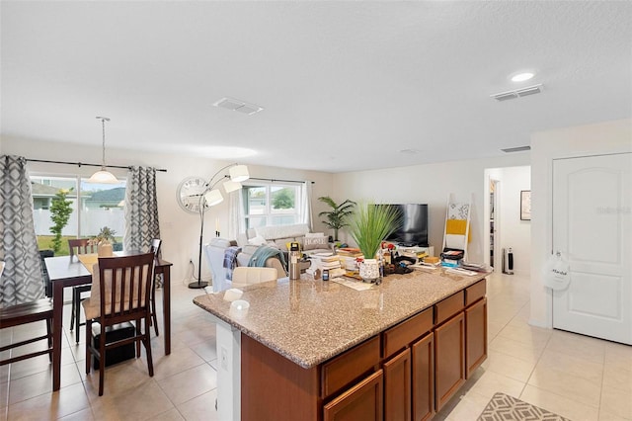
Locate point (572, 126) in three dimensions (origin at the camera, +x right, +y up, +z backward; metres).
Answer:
(2.86, 0.94, -3.40)

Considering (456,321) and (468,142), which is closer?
(456,321)

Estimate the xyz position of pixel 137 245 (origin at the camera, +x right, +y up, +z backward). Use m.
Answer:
(-2.93, -0.58, -5.02)

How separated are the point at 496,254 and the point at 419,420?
18.4ft

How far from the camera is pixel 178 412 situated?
6.98 feet

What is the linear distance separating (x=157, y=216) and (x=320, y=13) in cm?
473

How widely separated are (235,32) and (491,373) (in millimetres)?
3217

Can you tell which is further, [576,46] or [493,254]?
[493,254]

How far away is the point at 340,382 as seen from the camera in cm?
130

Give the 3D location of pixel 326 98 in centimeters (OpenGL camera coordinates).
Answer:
(9, 98, -265)

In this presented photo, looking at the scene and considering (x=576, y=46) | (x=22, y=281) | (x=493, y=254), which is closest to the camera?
(x=576, y=46)

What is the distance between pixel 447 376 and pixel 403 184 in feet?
17.7

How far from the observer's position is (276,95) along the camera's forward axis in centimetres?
258

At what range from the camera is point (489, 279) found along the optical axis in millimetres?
5906

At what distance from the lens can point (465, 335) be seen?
2.28 metres

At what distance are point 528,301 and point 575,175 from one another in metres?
2.10

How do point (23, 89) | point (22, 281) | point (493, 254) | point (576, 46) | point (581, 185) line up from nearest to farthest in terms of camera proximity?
1. point (576, 46)
2. point (23, 89)
3. point (581, 185)
4. point (22, 281)
5. point (493, 254)

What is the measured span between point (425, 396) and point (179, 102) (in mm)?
2949

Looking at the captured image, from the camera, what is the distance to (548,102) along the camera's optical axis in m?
2.71

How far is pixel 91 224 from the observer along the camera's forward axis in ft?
16.1

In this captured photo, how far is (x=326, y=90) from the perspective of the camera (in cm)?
247

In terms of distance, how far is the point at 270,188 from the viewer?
23.6ft

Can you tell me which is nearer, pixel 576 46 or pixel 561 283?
pixel 576 46
